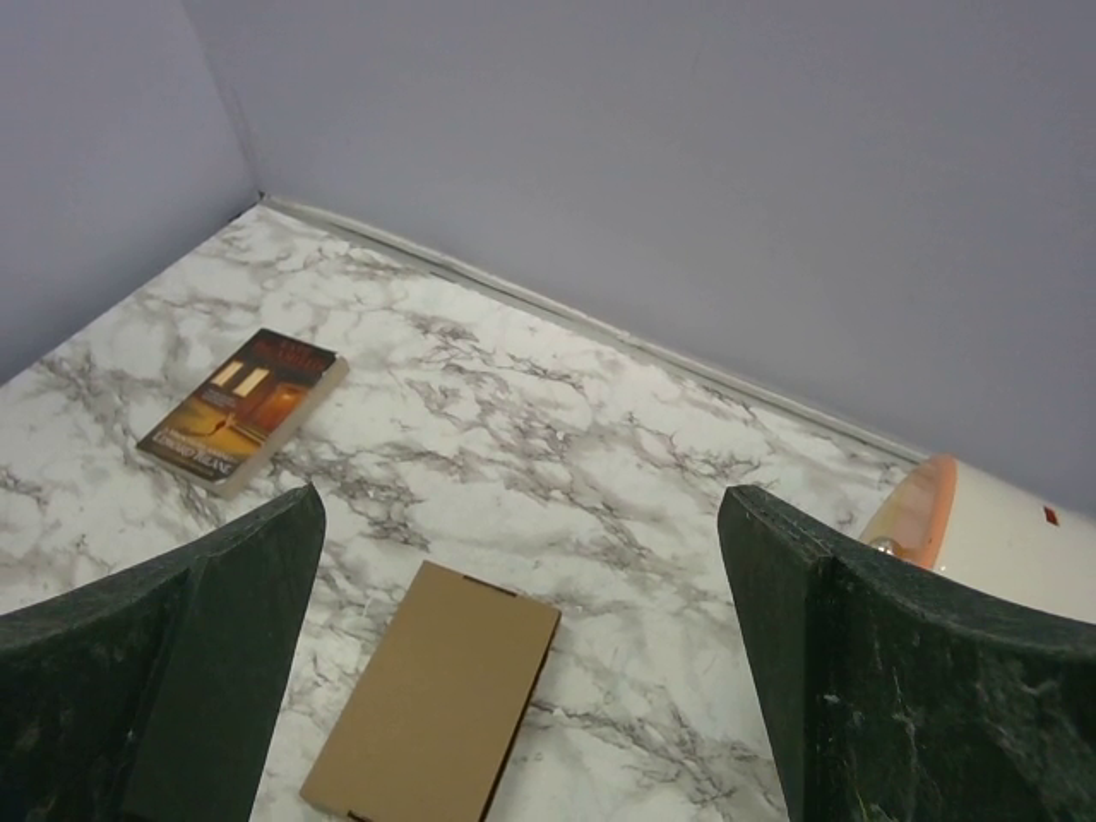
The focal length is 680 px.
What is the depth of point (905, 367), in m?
0.66
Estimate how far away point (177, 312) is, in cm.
83.9
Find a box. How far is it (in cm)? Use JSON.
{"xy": [416, 749], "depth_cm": 50.4}
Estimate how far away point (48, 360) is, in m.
0.79
